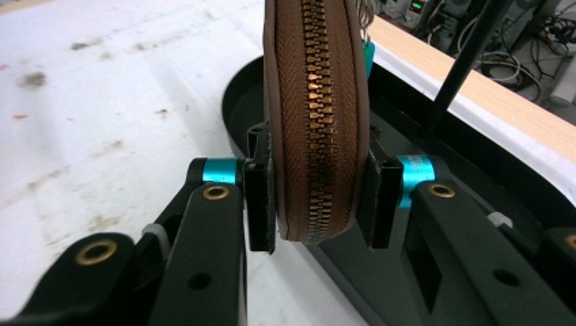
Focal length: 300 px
Work out how much farther the spot at <261, 88> lies from the camera than the spot at <325, 140> does. No need to be exact.
Around 21cm, I think.
Which is the far one, the spot at <425, 26> or the spot at <234, 21>?
That would be the spot at <425, 26>.
How big is the depth gap between the spot at <461, 125> and the spot at <356, 56>? No need to be exact.
That's about 14cm.
